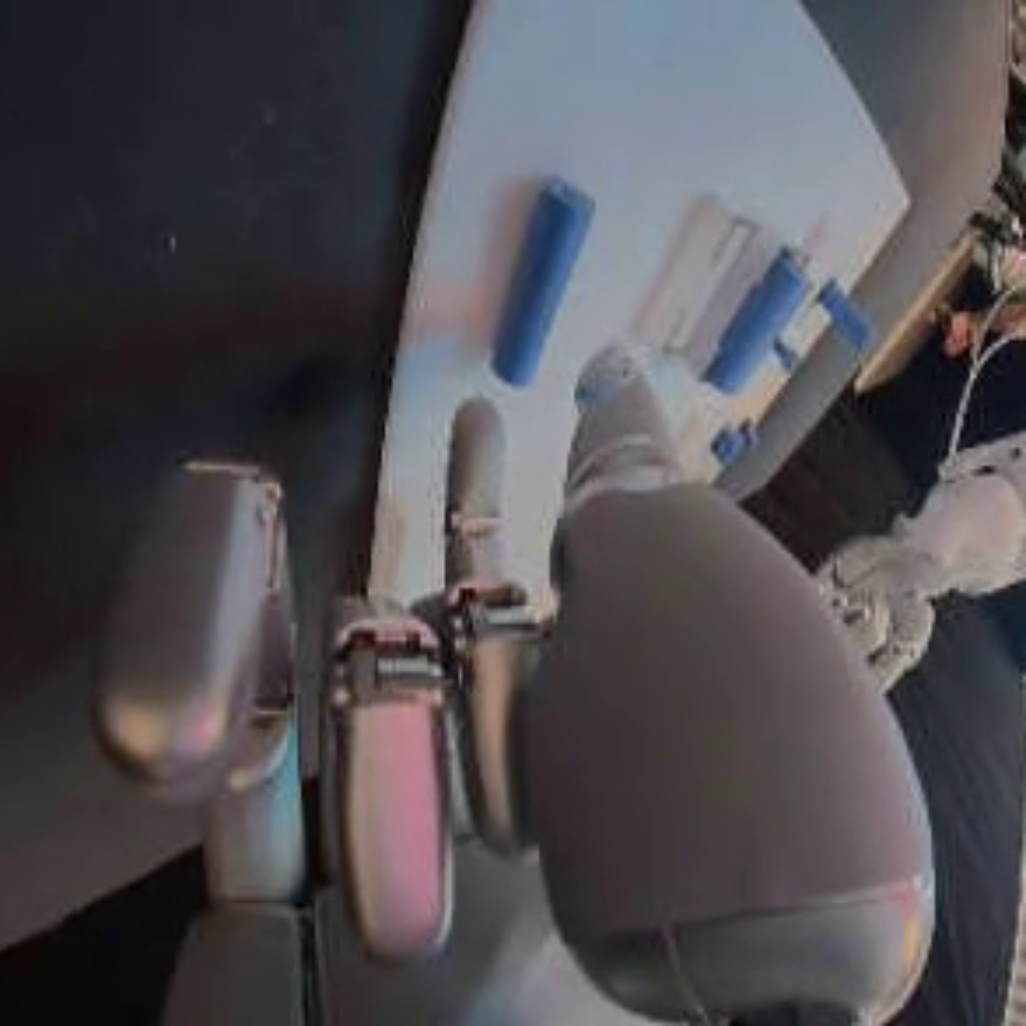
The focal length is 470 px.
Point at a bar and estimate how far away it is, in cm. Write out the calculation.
Pixel: (544, 278)
Edges: (501, 381), (572, 187)
Size in the image = √((572 - 501)² + (381 - 187)²) = 207 px
Actual size ≈ 5.0 cm
Distance = focal length · actual size / size in the image = 470 · 5.0 / 207 = 11.4 cm
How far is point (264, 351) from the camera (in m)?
0.097
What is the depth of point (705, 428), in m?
0.326
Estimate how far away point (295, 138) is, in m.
0.070
